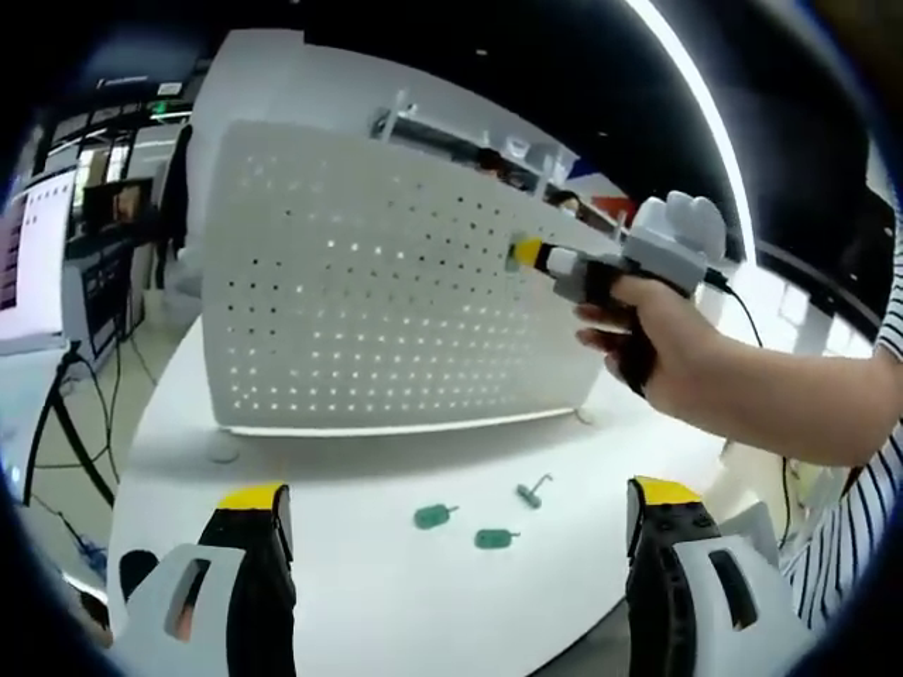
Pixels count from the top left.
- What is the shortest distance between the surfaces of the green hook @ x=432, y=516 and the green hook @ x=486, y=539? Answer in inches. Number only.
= 1.5
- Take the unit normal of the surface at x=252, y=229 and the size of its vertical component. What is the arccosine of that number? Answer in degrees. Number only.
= 90
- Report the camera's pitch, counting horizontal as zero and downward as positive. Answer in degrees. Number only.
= 21
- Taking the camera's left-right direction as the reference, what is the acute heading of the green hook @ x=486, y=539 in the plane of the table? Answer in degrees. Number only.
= 3
